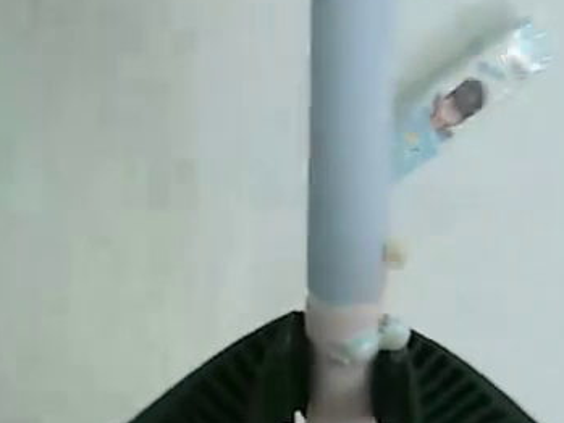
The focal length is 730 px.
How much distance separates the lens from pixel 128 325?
0.736ft

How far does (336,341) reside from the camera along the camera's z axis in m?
0.127

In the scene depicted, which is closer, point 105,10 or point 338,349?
point 338,349

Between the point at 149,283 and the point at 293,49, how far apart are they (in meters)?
0.082

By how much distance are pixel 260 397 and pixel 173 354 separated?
0.118 metres

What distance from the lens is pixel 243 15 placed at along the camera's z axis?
213mm

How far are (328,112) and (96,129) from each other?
112mm

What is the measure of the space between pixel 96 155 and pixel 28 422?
8.2 centimetres

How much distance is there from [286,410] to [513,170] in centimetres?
14.0

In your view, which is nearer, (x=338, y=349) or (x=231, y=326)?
(x=338, y=349)

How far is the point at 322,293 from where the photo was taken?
0.128 metres

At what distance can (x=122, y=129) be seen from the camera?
0.707ft

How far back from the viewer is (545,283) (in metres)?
0.239

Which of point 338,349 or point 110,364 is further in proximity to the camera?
point 110,364

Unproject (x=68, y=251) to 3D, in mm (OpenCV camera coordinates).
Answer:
(-61, 12, 219)

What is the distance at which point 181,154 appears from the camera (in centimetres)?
21.8

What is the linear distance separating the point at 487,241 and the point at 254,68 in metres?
0.093

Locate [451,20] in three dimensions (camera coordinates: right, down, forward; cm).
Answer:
(5.2, -5.9, 22.0)

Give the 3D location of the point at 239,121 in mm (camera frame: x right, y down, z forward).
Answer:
(-12, -26, 218)

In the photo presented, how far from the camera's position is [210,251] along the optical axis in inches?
8.81

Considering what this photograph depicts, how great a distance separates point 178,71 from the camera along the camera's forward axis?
214mm
